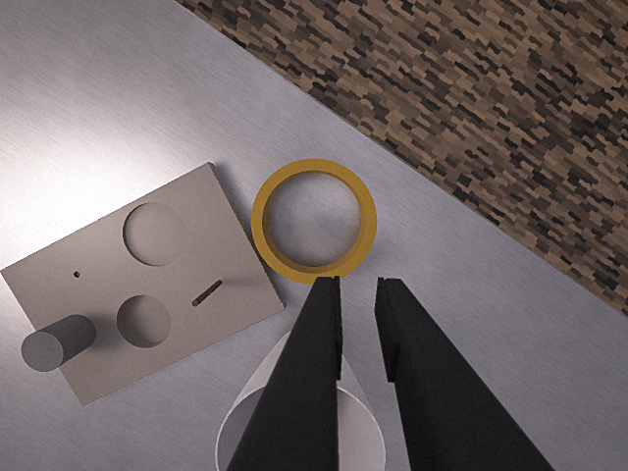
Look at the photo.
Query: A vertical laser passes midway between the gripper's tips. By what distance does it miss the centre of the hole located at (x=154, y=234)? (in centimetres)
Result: ~13.9 centimeters.
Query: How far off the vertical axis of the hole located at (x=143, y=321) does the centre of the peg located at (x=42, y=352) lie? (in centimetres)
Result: ~5.5 centimeters.
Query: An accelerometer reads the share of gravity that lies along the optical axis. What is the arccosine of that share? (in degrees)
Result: ~7 degrees.
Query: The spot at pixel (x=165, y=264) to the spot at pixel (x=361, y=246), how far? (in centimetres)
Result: ~15.5 centimeters.
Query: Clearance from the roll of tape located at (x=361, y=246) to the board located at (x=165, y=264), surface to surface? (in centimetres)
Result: ~0.5 centimeters.
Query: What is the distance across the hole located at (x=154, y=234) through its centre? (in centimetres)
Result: ~5.0 centimeters.
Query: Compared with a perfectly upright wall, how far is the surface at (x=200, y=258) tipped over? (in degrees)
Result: ~90 degrees.
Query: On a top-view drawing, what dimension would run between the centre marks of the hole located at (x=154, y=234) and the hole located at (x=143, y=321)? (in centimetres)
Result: ~7.1 centimeters.
